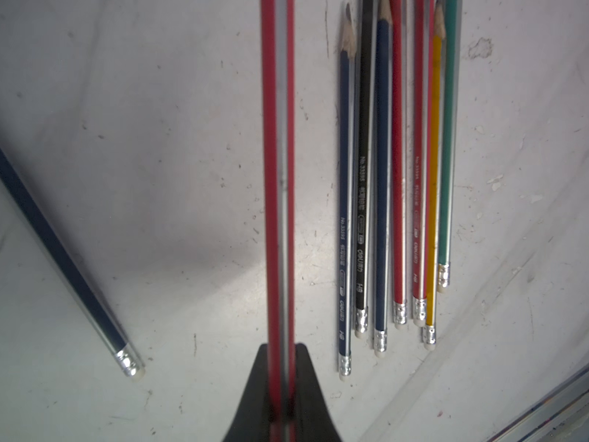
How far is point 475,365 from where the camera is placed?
195mm

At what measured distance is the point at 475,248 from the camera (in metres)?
0.16

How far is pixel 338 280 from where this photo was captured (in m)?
0.14

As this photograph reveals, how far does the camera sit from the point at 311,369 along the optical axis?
0.08 m

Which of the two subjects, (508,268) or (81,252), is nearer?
(81,252)

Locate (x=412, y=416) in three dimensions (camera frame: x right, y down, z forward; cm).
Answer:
(8.9, 13.9, 19.3)

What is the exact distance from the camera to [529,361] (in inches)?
8.33

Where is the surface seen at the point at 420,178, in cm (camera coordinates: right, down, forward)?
(6.7, -2.2, 13.5)

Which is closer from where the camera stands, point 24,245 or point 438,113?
point 24,245

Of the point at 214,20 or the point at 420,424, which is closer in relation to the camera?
the point at 214,20

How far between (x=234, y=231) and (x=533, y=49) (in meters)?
0.18

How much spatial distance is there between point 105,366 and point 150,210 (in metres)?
0.08

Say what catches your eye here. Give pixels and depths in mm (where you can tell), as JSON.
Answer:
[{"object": "lone dark blue pencil", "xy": [34, 214], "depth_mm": 97}, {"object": "red pencil", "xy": [278, 172]}]

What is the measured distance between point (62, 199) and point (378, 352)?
182 millimetres

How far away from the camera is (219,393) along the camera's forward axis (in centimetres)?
14.4

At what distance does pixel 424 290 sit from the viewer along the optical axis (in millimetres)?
154

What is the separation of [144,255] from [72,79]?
7.1 cm

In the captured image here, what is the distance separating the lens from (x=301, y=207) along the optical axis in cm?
12.7
